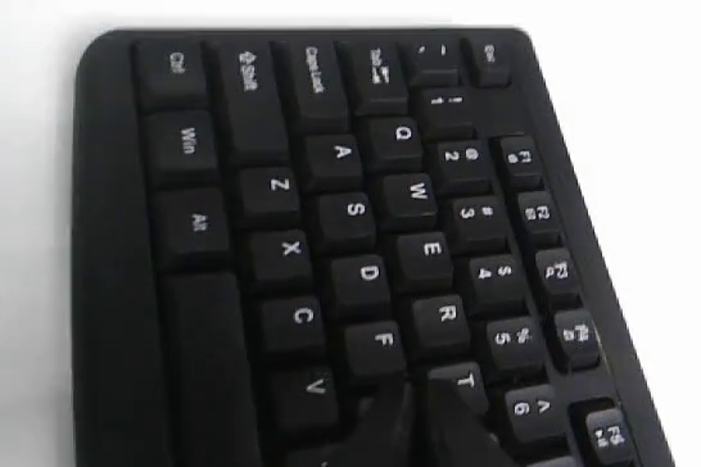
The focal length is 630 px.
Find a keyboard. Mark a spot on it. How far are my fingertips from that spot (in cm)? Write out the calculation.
Where the fingertips would meet: at (418, 459), depth ≈ 12.0 cm
Keyboard: at (321, 214), depth ≈ 17.1 cm
Forward = object depth - fingertip depth = 17.1 - 12.0 = 5.1 cm
Right of the fingertips ≈ -2.5 cm
Down from the fingertips ≈ -5.2 cm
Total distance = √(forward² + right² + down²) = √(5.1² + (-2.5)² + (-5.2)²) = 7.7 cm
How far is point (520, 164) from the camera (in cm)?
19.3
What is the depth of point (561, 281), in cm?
18.2
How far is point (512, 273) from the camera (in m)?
0.179
